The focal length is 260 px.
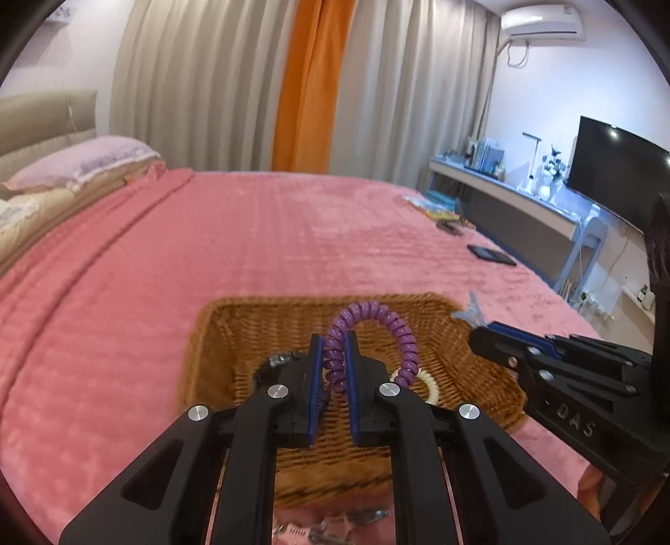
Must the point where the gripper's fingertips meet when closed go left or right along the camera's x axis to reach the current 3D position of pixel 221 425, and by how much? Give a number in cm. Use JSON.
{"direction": "left", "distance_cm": 3.6}

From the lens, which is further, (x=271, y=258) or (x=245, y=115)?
(x=245, y=115)

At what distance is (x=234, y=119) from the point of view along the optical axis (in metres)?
1.435

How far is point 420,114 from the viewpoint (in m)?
1.684

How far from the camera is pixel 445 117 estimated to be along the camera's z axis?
1.708m

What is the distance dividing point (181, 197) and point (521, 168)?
7.225 ft

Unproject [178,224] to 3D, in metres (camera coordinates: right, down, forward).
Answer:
(-0.369, -0.124, 0.521)

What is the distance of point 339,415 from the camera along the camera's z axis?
7.88 inches

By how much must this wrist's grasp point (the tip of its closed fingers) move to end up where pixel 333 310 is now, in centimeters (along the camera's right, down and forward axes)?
(-0.1, -0.1, 13.4)

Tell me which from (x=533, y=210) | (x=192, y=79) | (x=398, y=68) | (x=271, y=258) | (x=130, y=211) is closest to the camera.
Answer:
(x=271, y=258)

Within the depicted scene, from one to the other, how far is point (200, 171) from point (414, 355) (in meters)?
1.920

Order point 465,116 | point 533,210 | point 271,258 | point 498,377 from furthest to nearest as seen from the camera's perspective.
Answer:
point 465,116 > point 533,210 > point 271,258 > point 498,377

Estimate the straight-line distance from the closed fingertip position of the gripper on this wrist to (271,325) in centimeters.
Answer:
13.8

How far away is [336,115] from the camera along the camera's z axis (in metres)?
1.607

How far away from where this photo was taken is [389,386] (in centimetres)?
8.1

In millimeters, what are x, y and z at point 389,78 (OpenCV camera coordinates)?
(417, -1509, 1496)

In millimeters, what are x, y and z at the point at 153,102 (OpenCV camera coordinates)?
(-1310, -1265, 1181)

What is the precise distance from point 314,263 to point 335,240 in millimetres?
118

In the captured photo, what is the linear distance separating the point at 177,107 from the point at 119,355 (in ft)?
6.111

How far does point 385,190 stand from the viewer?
114.5 centimetres

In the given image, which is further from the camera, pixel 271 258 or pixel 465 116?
pixel 465 116

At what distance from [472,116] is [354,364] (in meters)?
2.552

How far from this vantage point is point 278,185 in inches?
36.91

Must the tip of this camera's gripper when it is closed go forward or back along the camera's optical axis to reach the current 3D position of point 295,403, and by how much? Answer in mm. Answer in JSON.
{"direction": "back", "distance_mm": 54}

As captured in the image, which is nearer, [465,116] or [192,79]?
[192,79]

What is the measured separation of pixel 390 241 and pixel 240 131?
1507mm

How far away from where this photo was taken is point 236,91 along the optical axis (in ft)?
4.332
